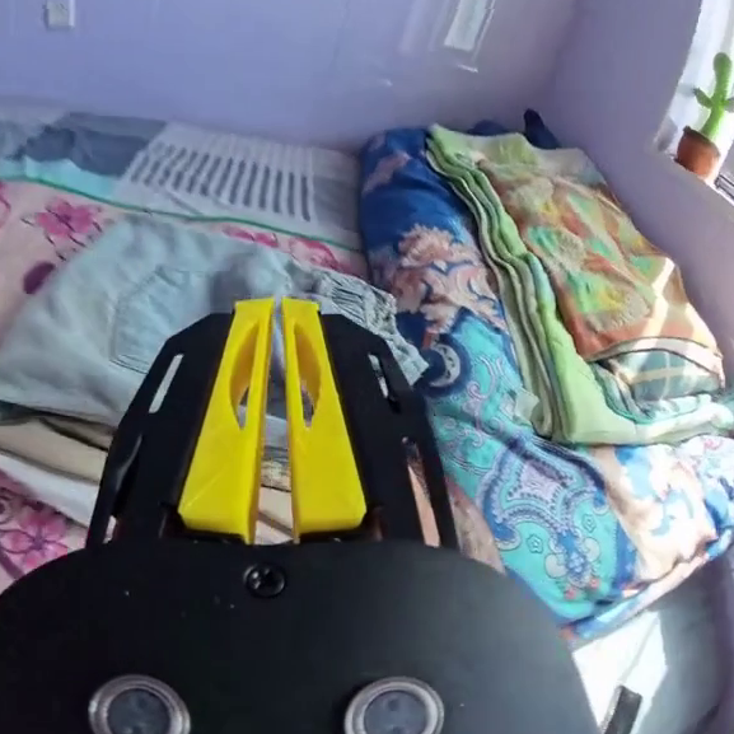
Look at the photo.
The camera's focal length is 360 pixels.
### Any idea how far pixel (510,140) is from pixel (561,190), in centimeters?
29.7cm

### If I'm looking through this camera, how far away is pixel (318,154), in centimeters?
98.3cm

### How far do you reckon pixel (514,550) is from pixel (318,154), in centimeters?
109.4cm

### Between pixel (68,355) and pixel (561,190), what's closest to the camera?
pixel (68,355)

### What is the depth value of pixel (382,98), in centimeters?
96.5cm

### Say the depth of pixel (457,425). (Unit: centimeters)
38.2cm

